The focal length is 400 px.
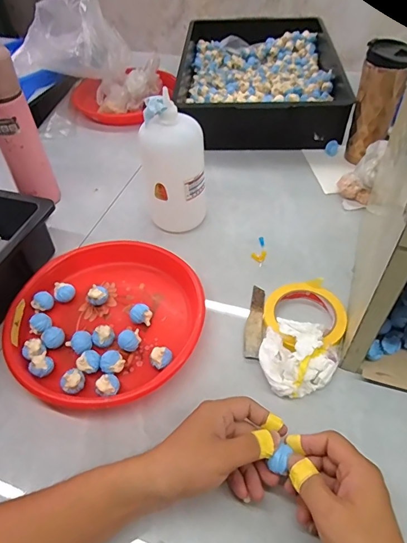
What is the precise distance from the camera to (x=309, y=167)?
76.3cm

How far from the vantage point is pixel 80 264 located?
0.588 m

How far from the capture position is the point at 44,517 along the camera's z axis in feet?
1.090

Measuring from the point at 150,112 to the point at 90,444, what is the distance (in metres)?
0.422

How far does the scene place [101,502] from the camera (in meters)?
0.339

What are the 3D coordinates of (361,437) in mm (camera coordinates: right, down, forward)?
(170, 179, 426)

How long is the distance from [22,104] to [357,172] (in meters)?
0.541

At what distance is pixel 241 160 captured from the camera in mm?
793

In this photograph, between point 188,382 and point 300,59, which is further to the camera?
point 300,59

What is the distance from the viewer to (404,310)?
19.20 inches

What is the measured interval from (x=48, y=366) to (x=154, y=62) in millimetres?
720

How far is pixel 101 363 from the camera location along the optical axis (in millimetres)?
471

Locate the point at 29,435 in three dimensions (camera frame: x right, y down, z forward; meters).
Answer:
(-0.195, 0.184, 0.444)

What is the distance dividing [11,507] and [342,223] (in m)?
0.576

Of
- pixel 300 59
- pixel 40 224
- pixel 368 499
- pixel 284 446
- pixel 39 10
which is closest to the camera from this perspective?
pixel 368 499

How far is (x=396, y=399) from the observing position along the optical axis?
44.9 centimetres

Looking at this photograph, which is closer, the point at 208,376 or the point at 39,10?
the point at 208,376

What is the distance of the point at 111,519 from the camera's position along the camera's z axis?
1.122 ft

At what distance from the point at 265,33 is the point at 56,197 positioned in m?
0.725

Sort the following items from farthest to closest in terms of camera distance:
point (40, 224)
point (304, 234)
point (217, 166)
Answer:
point (217, 166) > point (304, 234) > point (40, 224)

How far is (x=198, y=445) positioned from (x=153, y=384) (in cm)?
10.9

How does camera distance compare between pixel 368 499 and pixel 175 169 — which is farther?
pixel 175 169

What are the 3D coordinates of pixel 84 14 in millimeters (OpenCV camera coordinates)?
(-249, -538, 828)
